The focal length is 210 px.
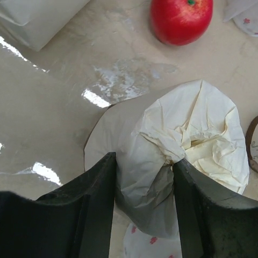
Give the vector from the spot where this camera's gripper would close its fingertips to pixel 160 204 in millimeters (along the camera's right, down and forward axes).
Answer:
(8, 26, -21)

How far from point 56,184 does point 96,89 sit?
128 millimetres

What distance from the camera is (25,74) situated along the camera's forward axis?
0.254m

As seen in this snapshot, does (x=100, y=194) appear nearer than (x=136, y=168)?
Yes

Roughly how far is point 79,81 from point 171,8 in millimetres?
136

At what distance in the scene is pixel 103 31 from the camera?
10.78 inches

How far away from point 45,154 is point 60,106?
0.202 feet

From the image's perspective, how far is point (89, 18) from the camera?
26.9cm

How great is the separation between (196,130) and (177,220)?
0.197 feet

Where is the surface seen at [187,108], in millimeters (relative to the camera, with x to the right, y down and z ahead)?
(39, -13, 136)

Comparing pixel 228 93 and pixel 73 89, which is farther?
pixel 228 93

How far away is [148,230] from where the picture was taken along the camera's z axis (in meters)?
0.132

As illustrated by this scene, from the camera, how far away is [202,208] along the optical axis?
0.235 feet

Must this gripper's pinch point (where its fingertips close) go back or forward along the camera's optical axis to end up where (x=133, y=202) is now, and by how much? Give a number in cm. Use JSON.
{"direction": "back", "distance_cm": 2.4}

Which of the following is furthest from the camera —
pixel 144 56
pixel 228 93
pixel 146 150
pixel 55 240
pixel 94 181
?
pixel 228 93

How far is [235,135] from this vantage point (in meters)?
0.151

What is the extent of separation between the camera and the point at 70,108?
268 millimetres

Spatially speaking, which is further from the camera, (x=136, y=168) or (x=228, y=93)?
(x=228, y=93)

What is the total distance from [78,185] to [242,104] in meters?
0.330

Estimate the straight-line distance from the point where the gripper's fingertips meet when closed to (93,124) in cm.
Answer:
14.2

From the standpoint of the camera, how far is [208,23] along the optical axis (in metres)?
0.246

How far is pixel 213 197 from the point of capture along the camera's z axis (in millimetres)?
69

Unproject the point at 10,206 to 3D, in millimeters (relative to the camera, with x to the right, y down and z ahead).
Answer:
(-22, 14, 40)

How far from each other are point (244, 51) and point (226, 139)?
0.260 meters

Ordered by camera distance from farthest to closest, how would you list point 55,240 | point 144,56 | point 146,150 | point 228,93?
point 228,93 → point 144,56 → point 146,150 → point 55,240

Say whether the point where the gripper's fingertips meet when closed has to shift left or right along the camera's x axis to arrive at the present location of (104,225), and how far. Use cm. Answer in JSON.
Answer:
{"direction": "left", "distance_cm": 2.4}

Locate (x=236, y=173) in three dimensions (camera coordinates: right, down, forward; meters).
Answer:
(0.078, 0.032, 0.146)
